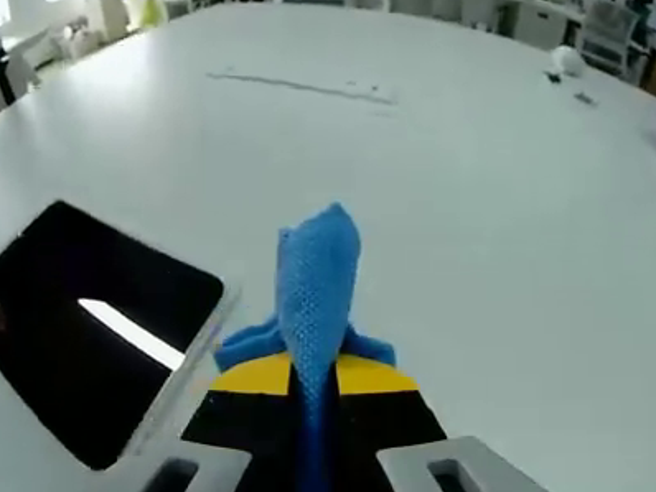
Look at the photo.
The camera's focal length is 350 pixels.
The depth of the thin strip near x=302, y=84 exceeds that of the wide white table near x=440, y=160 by 114 mm.
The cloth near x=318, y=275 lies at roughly 120 mm from the camera.
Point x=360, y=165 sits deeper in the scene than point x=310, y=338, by 220 mm.
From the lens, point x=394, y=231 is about 272 mm away.
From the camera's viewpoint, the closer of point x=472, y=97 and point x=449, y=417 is point x=449, y=417.
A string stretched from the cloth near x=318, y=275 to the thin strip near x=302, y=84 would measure 408 mm.
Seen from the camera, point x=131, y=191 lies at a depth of 295 mm.
